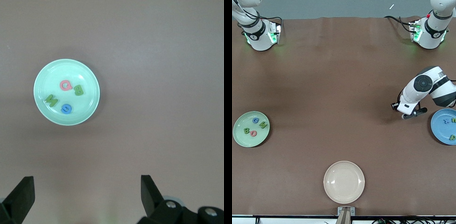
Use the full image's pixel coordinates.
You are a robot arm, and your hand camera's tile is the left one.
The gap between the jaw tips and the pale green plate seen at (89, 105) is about 40.7cm.
